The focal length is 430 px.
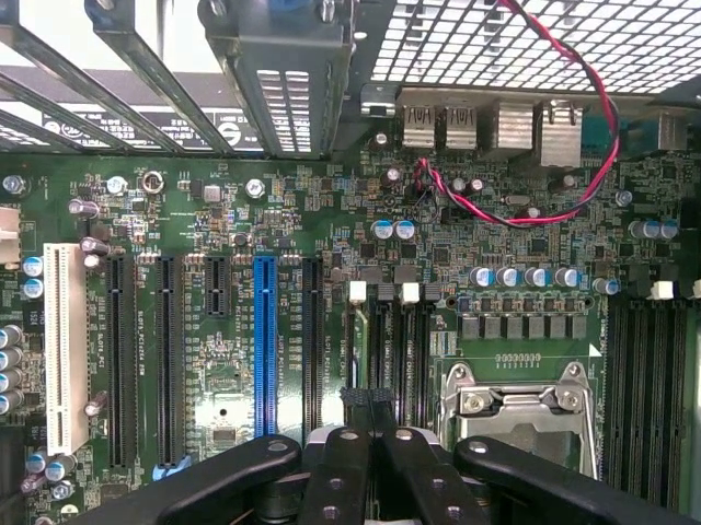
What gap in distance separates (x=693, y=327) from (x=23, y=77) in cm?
27.9

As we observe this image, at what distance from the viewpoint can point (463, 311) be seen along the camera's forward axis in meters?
0.20

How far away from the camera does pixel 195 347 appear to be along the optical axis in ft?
0.62

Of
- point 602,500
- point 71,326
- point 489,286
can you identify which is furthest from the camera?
point 489,286

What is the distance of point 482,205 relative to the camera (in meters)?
0.20

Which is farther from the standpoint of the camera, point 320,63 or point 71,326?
point 71,326

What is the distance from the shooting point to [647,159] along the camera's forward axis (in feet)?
0.67

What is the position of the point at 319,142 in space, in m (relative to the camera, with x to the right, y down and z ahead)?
(-0.011, -0.047, 0.163)

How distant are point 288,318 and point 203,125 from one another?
89mm

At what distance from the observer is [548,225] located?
7.93 inches

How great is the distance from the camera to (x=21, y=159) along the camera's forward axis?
0.18 meters

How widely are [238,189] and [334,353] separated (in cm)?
8.5

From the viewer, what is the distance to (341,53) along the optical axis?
8.6 cm

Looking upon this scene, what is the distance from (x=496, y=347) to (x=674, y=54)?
0.13 meters

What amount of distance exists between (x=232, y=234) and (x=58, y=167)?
78 millimetres

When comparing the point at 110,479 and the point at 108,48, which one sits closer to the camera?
the point at 108,48

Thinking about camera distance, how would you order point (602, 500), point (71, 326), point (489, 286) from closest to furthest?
point (602, 500), point (71, 326), point (489, 286)

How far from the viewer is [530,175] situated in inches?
7.56

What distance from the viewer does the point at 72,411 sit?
0.575 ft

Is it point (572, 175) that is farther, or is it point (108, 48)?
point (572, 175)

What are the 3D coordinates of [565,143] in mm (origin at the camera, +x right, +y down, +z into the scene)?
(86, -49, 170)

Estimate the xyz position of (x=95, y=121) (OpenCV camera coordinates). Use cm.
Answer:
(-8.4, -4.8, 14.2)

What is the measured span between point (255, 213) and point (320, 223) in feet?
0.09
